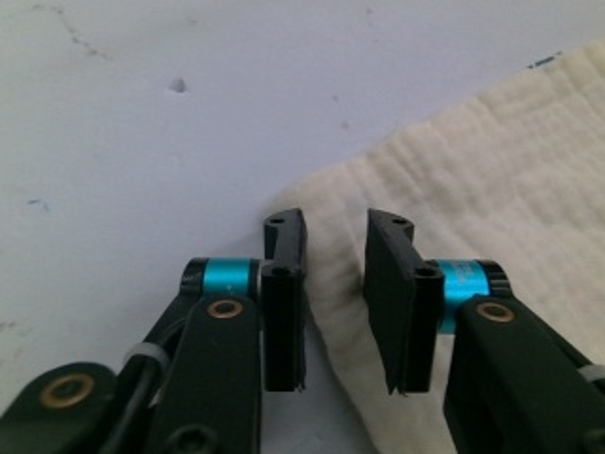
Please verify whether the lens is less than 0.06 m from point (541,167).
no

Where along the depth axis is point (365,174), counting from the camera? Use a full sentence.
Looking through the camera, point (365,174) is about 0.129 m away.

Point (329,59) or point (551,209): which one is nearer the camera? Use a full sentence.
Comparing point (329,59) with point (551,209), the nearer to the camera is point (551,209).

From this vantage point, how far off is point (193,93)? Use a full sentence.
As far as I can tell, point (193,93) is 0.141 m from the camera.

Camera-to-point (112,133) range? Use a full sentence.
The distance between the camera and point (112,133) comes out to 0.131 m.

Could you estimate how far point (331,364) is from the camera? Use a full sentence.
As far as I can tell, point (331,364) is 0.103 m from the camera.

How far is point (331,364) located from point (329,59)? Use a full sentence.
Measured in 3D, the distance from point (331,364) to point (329,59) is 0.110 m.

